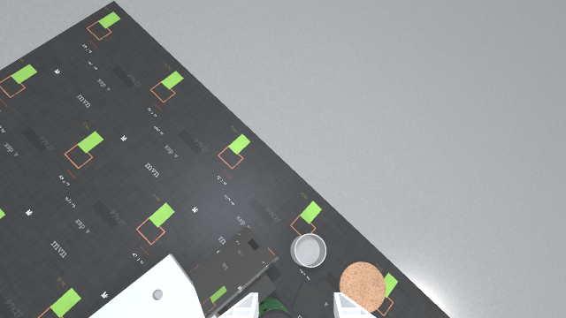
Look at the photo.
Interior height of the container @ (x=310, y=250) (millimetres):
38
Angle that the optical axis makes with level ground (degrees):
71
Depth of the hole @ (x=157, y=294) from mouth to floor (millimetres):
12
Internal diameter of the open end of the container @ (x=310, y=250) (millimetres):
52
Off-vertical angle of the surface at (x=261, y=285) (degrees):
90
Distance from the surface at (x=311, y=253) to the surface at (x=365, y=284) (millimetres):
113
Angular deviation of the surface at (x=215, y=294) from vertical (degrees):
30
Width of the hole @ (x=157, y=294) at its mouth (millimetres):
16
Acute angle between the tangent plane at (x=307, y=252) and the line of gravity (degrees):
90
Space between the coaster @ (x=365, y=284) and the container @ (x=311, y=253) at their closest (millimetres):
51
